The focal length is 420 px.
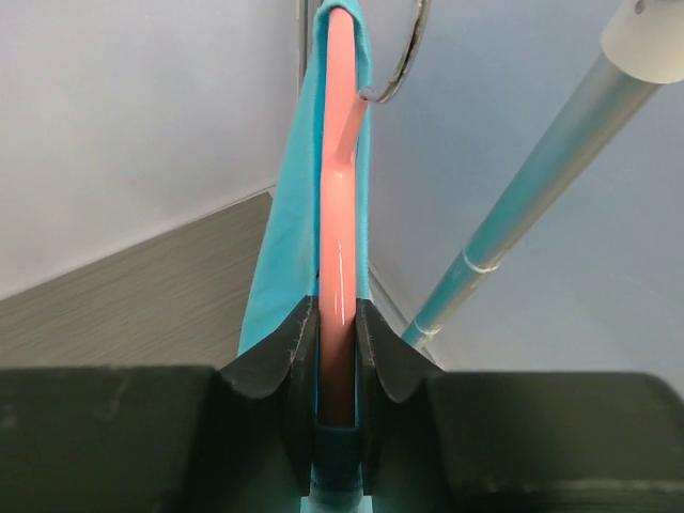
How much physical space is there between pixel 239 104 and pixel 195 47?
10.3 centimetres

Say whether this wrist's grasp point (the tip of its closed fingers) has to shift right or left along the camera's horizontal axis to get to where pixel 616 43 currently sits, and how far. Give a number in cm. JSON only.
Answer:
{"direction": "right", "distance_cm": 8.4}

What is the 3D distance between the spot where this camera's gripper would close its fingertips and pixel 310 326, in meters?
0.038

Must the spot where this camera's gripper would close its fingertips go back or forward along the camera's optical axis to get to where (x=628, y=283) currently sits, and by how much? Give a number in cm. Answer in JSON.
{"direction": "forward", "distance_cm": 16.1}

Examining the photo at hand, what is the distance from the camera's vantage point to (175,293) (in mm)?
613

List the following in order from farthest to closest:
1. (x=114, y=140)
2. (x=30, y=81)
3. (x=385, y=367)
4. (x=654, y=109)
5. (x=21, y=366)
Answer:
(x=21, y=366) > (x=114, y=140) > (x=30, y=81) > (x=654, y=109) > (x=385, y=367)

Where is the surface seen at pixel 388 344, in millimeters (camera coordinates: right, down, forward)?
(10, 21, 98)

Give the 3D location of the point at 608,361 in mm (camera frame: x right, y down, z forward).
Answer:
(229, 91, 357)

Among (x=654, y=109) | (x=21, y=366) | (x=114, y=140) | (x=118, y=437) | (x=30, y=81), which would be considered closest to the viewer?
(x=118, y=437)

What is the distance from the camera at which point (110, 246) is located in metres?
0.626

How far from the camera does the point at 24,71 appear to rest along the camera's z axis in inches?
15.12

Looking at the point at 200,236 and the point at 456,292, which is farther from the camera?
the point at 200,236

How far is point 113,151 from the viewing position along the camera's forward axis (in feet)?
1.646

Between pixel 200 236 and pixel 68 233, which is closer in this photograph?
pixel 68 233

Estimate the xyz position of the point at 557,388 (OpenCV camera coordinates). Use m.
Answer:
(0.017, 0.011, 0.033)

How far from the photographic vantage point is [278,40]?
510 millimetres

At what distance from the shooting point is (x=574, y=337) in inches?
14.98

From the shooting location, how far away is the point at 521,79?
31.5 centimetres

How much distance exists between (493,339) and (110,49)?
1.687ft

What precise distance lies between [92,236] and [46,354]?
0.552 ft

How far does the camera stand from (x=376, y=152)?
0.537m

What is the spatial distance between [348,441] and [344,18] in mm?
150

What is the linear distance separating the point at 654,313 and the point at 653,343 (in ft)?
0.090

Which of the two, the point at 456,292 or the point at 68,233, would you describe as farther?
the point at 68,233

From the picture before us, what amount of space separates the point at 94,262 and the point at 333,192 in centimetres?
61.3

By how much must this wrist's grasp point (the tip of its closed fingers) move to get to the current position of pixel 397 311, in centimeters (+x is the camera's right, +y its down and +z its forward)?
(8.3, 6.6, 48.0)

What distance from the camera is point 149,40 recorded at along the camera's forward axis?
0.423m
